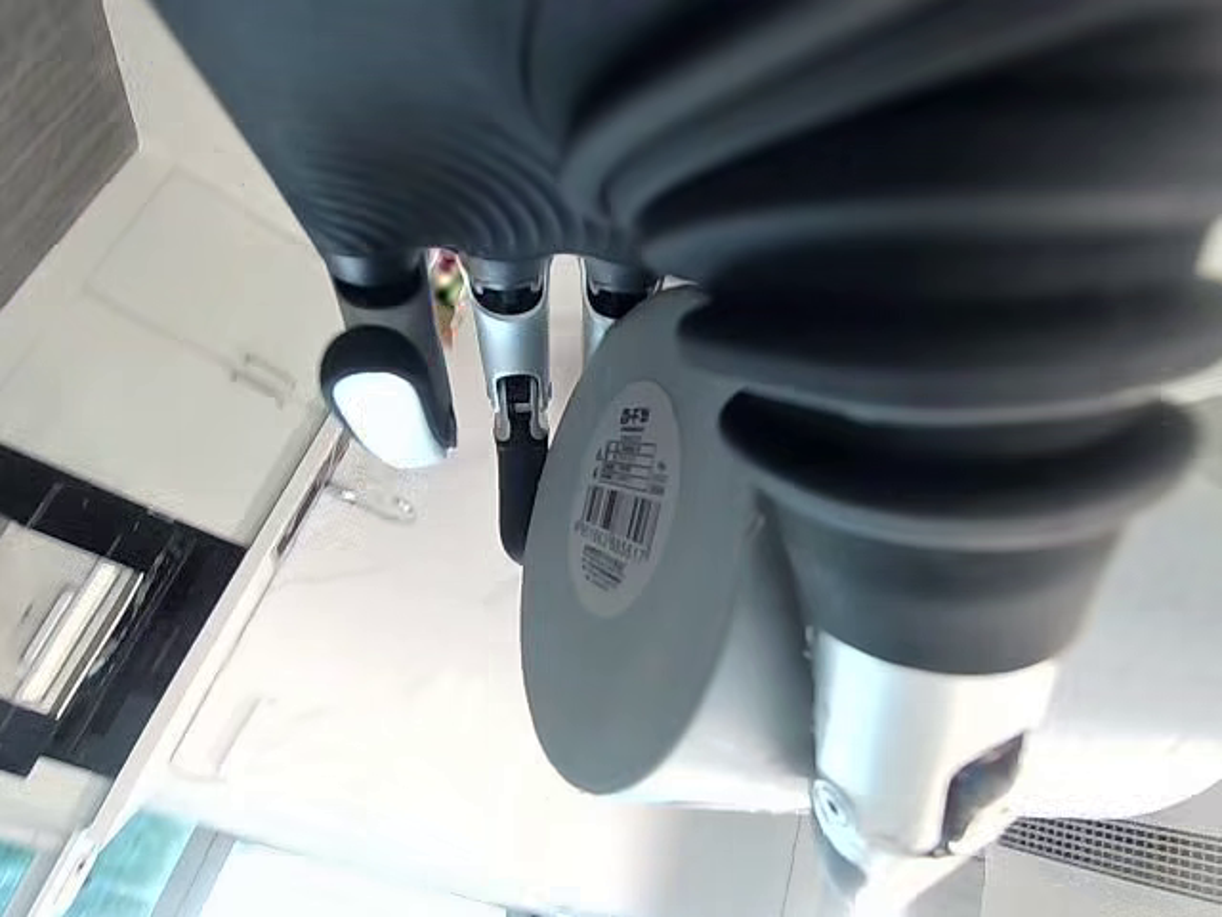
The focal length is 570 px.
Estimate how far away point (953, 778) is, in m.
0.071
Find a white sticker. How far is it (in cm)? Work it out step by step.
Location: (625, 497)
Edges: (595, 612), (655, 385)
Apparent size = √((655 - 595)² + (612 - 385)²) = 235 px
Physical size ≈ 4.1 cm
Distance = focal length × physical size / apparent size = 570 × 4.1 / 235 = 9.9 cm
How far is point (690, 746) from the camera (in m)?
0.077
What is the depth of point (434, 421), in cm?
11.6
